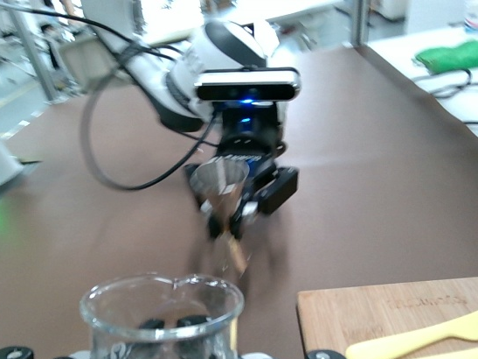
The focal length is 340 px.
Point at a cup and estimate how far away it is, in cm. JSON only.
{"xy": [164, 355], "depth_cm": 11.2}
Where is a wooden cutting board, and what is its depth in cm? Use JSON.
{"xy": [339, 319], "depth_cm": 32.8}
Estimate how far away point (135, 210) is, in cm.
59.5
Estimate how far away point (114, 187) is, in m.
0.678
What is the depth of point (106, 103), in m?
1.185
